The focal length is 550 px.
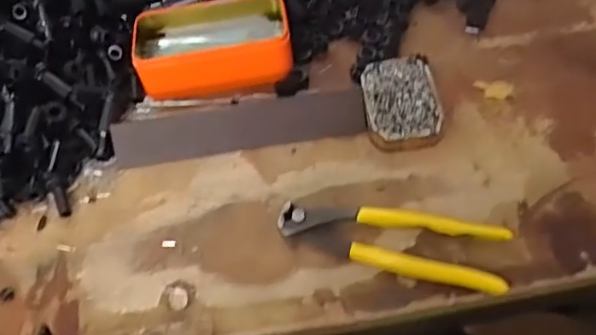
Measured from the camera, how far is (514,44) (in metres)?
0.508

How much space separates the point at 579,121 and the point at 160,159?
35.3cm

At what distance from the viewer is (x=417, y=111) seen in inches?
17.98

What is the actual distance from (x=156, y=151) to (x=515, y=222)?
0.299m

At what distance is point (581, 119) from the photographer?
1.479 feet

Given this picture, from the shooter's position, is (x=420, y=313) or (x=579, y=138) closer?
(x=420, y=313)

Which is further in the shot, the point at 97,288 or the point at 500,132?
the point at 500,132

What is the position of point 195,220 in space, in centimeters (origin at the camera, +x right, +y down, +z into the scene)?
(-8.2, 4.2, 44.0)

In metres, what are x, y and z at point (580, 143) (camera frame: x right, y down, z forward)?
(0.225, -0.019, 0.437)

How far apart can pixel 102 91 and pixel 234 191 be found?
16.1 centimetres

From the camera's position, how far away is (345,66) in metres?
0.518

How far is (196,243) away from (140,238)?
4.7 centimetres

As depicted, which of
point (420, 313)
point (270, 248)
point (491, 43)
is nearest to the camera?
point (420, 313)

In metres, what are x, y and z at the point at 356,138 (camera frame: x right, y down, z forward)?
(0.050, -0.025, 0.471)

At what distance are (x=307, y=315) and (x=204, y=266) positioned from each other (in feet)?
0.296

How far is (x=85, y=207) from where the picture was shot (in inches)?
17.90

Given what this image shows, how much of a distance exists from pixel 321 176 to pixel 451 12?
22.7 cm

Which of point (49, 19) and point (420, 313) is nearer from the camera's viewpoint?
point (420, 313)

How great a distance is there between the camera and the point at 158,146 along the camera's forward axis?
0.480 meters

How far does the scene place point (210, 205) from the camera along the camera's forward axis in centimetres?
44.5

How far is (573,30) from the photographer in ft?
1.669

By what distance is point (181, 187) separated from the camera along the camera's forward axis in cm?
45.9

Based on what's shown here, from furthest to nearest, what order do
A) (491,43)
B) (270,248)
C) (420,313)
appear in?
(491,43) > (270,248) > (420,313)
